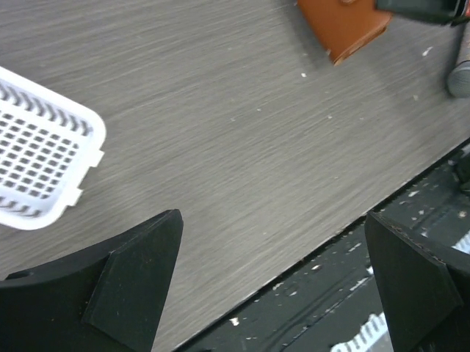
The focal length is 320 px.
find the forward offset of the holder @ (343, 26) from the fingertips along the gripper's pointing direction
About 11.0 inches

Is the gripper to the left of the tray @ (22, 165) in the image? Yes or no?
No

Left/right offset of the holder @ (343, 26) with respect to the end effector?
3.1 inches to the right

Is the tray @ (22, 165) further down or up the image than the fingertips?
Up

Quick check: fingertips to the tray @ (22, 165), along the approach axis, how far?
About 3.9 inches

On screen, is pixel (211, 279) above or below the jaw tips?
Below

